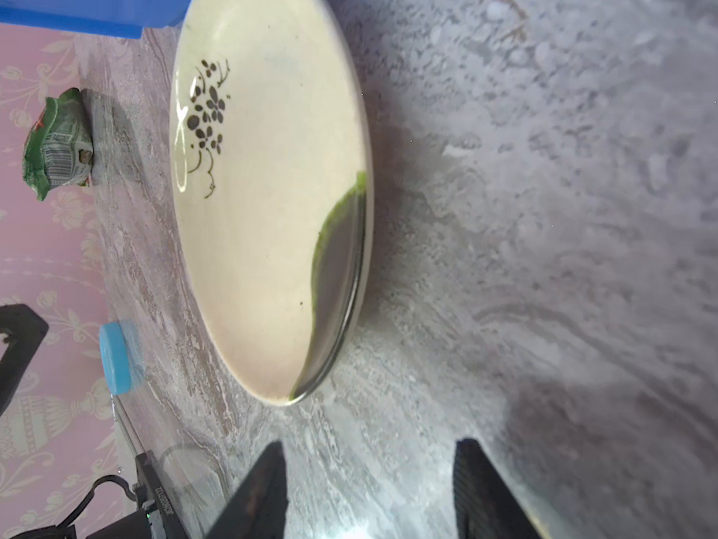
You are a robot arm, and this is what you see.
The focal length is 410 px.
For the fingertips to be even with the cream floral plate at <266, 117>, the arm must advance 0.101 m.
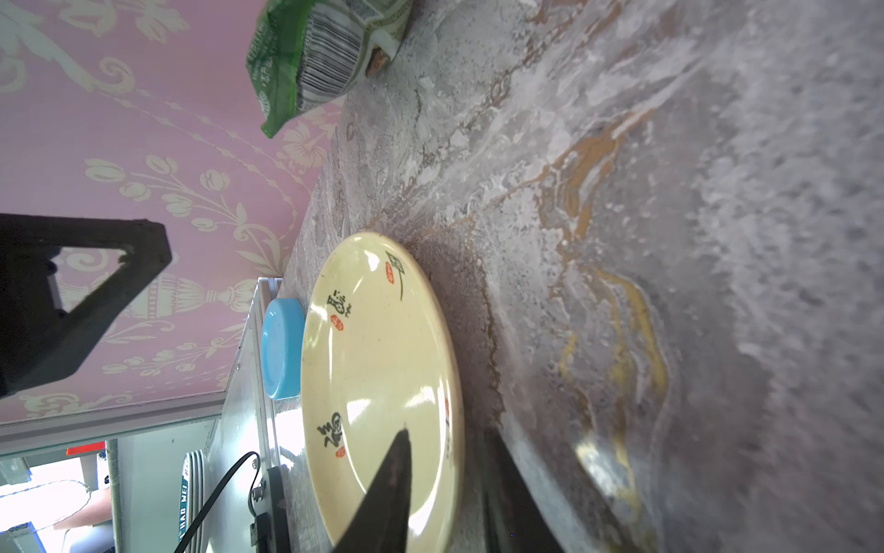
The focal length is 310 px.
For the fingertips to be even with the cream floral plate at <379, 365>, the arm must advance 0.069 m.
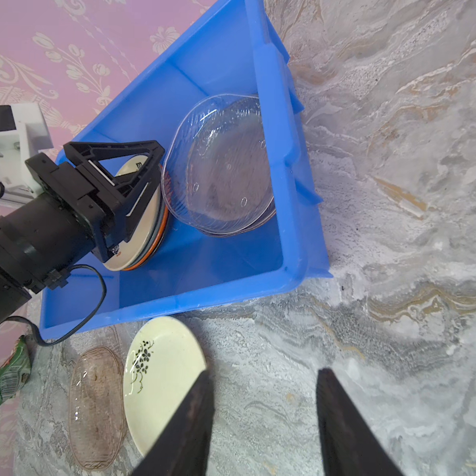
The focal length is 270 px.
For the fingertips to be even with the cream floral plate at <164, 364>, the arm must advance 0.170 m.
